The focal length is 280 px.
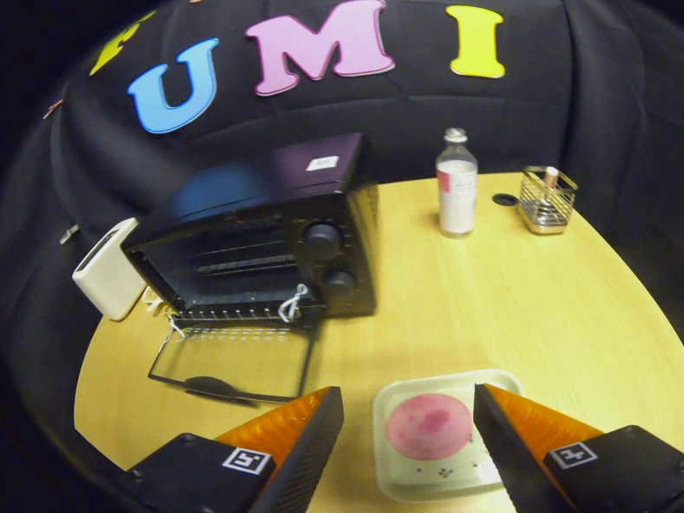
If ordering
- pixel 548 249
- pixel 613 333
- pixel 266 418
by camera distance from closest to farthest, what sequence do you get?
pixel 266 418 → pixel 613 333 → pixel 548 249

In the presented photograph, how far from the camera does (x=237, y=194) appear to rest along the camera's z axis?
29.7 cm

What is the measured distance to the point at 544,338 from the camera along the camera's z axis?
256mm

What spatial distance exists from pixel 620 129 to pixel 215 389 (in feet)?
3.698

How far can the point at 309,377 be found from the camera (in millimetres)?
309

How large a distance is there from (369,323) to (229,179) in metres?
0.290

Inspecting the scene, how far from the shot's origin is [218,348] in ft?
1.260

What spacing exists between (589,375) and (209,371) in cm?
49.1

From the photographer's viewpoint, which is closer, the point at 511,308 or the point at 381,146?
the point at 511,308

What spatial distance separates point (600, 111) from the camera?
0.468 metres

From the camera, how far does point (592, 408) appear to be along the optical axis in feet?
0.534

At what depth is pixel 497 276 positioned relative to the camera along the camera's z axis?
1.177 ft

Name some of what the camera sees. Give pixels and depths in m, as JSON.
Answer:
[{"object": "pale tray", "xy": [395, 474], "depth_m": 0.185}]

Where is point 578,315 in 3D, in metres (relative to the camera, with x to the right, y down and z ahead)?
(0.294, 0.082, 0.261)

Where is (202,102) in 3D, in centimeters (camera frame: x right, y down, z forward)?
(-41.3, -48.3, 60.0)

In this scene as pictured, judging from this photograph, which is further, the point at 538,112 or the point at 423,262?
the point at 538,112

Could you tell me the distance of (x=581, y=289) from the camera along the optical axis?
290 mm

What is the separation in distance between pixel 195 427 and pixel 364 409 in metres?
0.240
